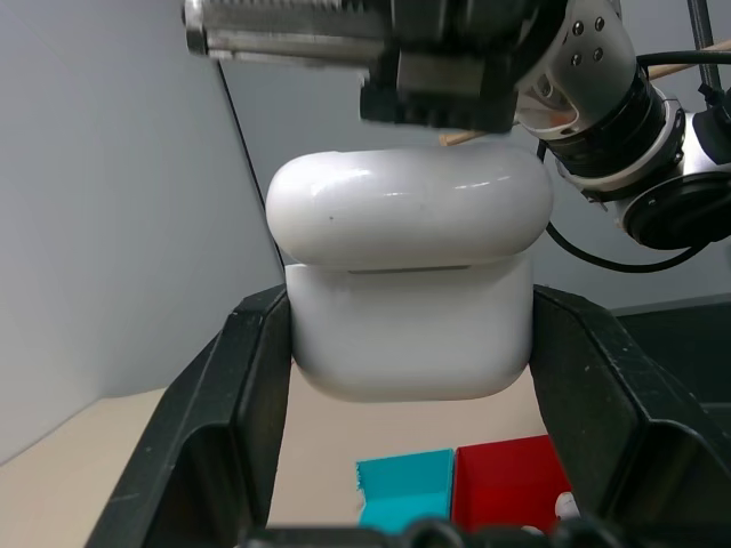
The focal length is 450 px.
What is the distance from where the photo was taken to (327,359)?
90 millimetres

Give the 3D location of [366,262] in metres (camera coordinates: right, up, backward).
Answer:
(0.000, 0.003, -0.081)

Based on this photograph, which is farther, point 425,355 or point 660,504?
point 425,355

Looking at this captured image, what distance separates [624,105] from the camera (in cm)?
22.3

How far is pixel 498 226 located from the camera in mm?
76

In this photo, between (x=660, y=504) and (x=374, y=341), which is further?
(x=374, y=341)

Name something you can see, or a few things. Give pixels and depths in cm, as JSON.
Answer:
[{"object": "case", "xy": [409, 284], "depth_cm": 8.6}]

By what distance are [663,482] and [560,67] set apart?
7.38 inches

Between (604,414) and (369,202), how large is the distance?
48mm

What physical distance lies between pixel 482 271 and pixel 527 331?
16mm

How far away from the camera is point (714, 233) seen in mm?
268

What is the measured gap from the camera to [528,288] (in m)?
0.088

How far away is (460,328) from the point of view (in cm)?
8.7

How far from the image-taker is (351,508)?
325 mm

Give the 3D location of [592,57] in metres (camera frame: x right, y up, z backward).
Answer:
(0.101, 0.097, -0.198)

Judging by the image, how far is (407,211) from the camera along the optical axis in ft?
0.247

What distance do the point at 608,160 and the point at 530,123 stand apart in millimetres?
53

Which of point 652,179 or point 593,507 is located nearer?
point 593,507
